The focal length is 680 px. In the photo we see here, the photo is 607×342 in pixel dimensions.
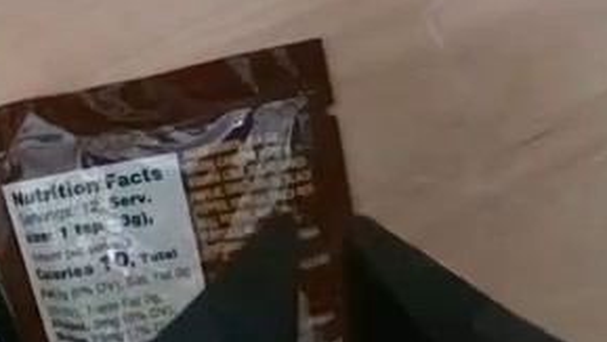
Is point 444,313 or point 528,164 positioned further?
point 528,164

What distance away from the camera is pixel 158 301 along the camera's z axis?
0.147m

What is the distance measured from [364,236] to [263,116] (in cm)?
5.3

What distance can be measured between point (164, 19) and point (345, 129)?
0.144 feet

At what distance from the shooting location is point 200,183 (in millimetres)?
143

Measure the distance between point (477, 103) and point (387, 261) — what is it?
0.207ft

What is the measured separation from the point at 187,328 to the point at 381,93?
0.083 meters

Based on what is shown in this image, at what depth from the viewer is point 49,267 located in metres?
0.148

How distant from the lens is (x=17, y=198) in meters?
0.147

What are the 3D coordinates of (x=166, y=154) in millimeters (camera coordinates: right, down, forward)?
(-29, -4, 143)

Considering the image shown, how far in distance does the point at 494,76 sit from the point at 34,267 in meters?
0.106

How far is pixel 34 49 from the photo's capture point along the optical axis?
0.142 meters

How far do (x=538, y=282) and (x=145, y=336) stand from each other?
8.4 cm

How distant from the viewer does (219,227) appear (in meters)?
0.145

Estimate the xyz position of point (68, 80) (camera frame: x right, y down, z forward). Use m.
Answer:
(-0.051, -0.020, 0.143)

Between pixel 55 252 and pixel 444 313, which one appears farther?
pixel 55 252

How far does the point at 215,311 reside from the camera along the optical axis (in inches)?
2.79

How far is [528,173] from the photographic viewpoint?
0.465 ft

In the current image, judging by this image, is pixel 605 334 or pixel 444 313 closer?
pixel 444 313

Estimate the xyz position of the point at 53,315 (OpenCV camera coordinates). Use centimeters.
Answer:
(-5.6, 3.2, 15.0)

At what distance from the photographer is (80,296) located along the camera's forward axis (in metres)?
0.148
